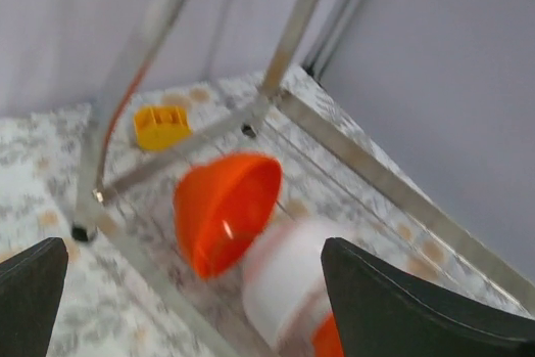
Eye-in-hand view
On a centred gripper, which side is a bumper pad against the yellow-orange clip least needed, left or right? Right.
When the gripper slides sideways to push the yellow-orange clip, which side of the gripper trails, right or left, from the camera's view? Right.
